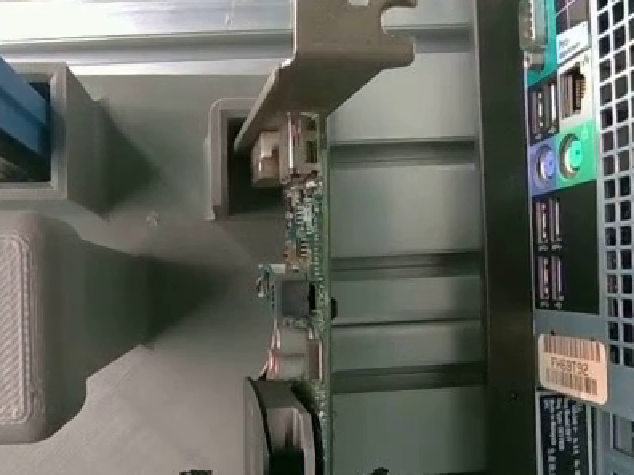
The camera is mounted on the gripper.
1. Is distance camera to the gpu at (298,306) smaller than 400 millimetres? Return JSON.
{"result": true}
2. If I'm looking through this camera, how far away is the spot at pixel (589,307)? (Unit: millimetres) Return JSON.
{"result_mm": 181}
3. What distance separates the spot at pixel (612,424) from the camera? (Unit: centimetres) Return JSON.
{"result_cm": 20.5}
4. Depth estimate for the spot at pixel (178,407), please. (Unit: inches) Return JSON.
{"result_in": 8.2}
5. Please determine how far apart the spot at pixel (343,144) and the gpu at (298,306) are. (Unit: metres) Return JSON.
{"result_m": 0.095}
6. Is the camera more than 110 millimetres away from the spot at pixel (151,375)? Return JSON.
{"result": true}
